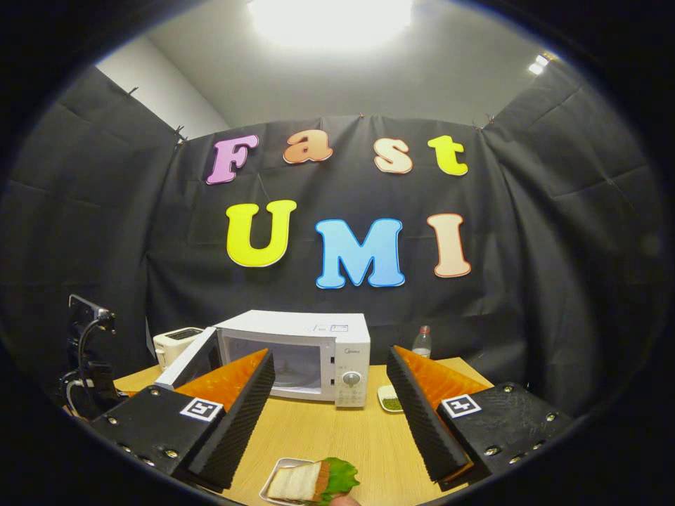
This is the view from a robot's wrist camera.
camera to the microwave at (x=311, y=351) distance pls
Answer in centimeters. approx. 57cm
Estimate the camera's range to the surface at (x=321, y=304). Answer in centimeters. approx. 85cm
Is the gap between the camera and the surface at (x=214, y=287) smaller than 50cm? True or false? false
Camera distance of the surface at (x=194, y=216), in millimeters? approx. 914mm
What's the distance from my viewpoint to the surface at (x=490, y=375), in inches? approx. 26in
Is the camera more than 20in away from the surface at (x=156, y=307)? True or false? true
